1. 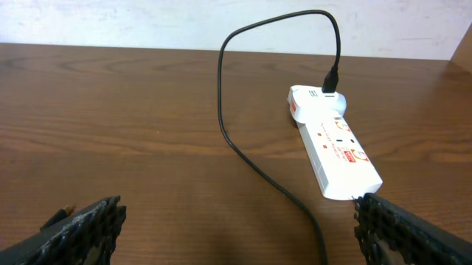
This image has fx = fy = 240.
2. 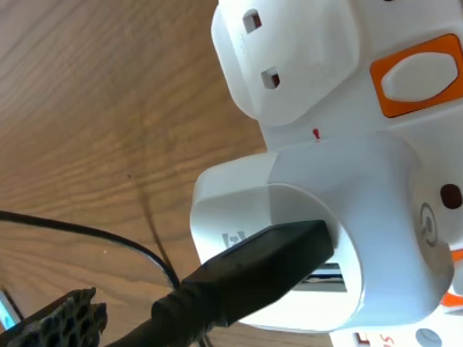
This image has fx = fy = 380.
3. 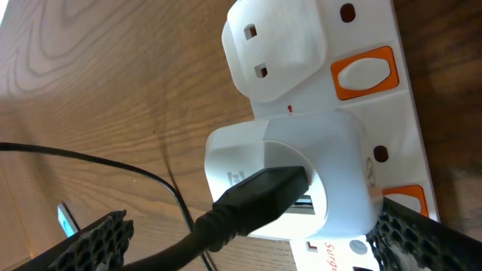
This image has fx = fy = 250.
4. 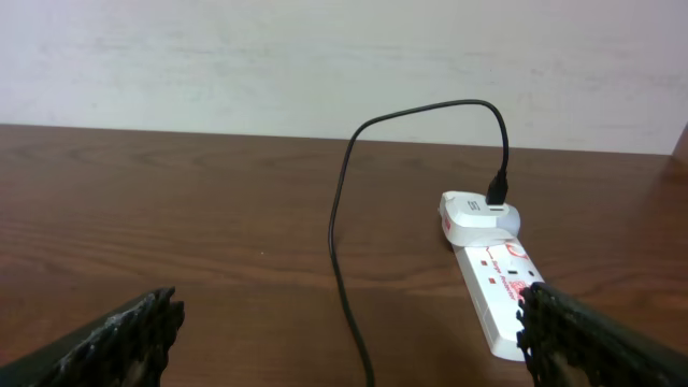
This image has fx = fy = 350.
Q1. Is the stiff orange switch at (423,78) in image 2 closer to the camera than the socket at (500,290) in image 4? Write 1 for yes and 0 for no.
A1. 1

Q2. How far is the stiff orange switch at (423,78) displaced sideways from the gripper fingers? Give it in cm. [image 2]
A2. right: 3.9 centimetres

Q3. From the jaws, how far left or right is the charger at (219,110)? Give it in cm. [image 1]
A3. left: 2.3 centimetres

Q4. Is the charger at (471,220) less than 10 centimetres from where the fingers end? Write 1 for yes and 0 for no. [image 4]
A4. 0

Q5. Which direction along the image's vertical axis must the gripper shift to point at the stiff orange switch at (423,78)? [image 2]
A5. up

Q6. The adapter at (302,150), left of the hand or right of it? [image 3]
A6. right

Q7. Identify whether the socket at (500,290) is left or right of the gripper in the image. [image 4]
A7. right

